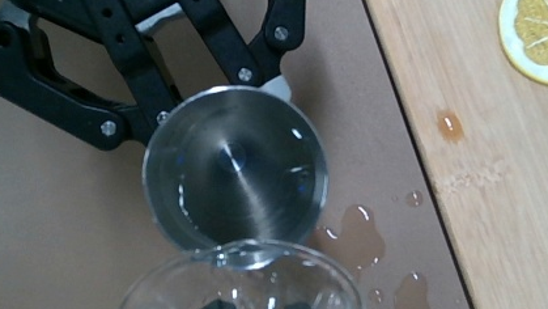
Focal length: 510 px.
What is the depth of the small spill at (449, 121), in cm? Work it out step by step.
Actual span ≈ 1.5 cm
Opposite edges: (448, 110), (452, 141)
Span in the image = sqrt((452 - 448)^2 + (141 - 110)^2) = 31 px
Depth = focal length * actual span / span in the image = 510 * 1.5 / 31 = 24.7 cm
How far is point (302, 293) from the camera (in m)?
0.142
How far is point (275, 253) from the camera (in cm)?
14.1
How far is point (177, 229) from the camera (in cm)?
13.8
